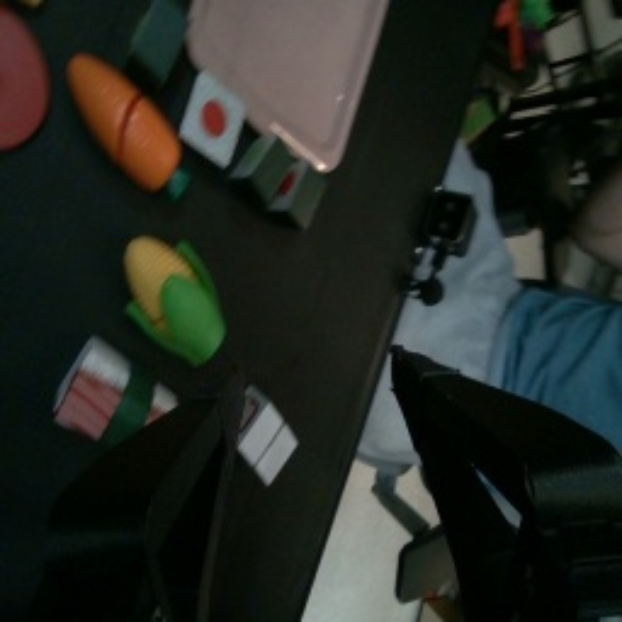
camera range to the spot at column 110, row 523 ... 69 millimeters
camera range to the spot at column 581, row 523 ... 72 millimeters
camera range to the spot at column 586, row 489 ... 72 millimeters
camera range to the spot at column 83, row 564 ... 68 millimeters
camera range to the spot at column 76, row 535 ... 69 millimeters
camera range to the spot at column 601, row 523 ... 72 millimeters
